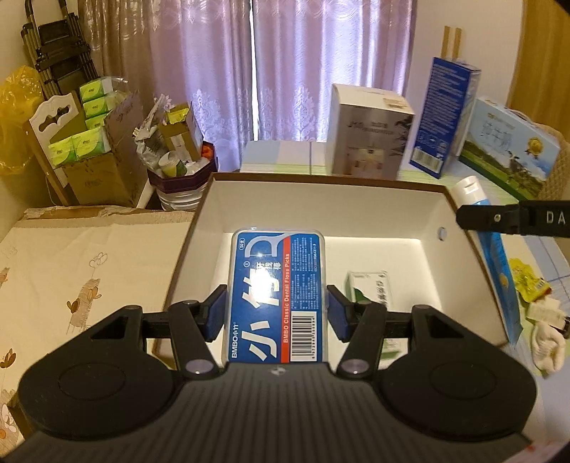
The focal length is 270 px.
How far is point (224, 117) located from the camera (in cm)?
136.8

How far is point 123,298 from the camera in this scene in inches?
23.29

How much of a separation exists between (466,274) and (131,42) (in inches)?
64.60

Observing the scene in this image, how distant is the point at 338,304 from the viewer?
11.1 cm

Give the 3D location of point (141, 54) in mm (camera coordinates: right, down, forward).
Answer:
(-734, -922, 1061)

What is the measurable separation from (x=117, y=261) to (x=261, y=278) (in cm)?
72.5

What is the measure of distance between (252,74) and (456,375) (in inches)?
54.46

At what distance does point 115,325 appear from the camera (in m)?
0.08

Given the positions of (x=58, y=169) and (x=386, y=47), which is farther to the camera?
(x=386, y=47)

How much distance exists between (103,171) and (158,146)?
0.23 m

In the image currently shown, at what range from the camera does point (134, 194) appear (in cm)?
90.5

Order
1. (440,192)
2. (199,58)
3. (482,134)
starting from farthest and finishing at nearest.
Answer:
(199,58), (482,134), (440,192)

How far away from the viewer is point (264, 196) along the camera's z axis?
344 millimetres

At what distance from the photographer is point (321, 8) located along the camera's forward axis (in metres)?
0.94

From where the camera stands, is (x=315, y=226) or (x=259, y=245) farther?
(x=315, y=226)

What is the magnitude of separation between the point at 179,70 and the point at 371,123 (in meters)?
1.23

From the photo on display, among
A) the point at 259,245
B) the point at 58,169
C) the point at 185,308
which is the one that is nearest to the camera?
the point at 185,308

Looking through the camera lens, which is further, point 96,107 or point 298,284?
point 96,107

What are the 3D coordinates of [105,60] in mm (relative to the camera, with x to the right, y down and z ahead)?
(-993, -951, 1057)

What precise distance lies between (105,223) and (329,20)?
1317 millimetres

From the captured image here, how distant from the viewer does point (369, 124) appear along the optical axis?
1.239 feet

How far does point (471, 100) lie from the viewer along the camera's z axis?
451 millimetres

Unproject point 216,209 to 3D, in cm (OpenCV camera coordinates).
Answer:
(-8.2, -2.3, 34.3)
